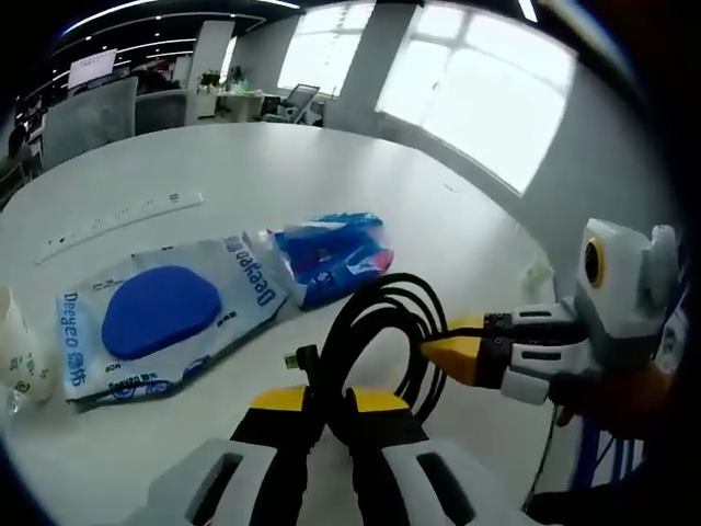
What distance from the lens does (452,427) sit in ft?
0.518

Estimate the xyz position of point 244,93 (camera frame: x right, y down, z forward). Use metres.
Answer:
(-1.259, -2.454, 2.162)

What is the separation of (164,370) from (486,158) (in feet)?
7.718

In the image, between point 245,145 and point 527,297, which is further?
point 245,145

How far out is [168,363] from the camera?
0.132 m

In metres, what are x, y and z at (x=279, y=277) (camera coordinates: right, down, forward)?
(-0.054, -0.001, 0.205)

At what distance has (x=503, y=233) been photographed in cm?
58.0

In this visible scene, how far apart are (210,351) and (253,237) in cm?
13.0

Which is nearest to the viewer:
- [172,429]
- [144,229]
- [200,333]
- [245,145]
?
[172,429]

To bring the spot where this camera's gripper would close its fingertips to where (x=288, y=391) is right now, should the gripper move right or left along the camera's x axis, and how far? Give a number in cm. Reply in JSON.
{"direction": "left", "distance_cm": 2.0}

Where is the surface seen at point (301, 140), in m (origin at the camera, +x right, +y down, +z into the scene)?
(-0.111, -0.402, 0.587)

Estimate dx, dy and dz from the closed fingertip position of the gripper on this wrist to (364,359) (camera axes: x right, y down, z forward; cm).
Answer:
(2.3, 1.8, 6.4)

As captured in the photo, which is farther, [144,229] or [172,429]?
[144,229]

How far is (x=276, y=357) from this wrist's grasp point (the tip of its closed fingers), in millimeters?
66

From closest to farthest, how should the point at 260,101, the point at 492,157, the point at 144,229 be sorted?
the point at 144,229 < the point at 492,157 < the point at 260,101

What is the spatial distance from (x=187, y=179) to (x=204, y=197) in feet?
0.289

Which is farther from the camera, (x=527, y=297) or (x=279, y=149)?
(x=279, y=149)

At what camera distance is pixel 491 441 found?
0.150 m

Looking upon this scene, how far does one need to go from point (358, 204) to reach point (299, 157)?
0.222m

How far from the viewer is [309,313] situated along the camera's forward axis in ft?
0.676

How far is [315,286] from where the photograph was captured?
0.207 meters

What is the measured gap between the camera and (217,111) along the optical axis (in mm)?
2962

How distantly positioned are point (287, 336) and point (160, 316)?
111 millimetres

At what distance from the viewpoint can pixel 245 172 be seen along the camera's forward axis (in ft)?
1.201

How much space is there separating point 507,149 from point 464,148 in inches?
17.09

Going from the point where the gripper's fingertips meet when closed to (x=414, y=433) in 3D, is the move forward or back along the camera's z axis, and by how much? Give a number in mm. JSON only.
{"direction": "back", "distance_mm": 62}

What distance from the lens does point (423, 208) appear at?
456mm
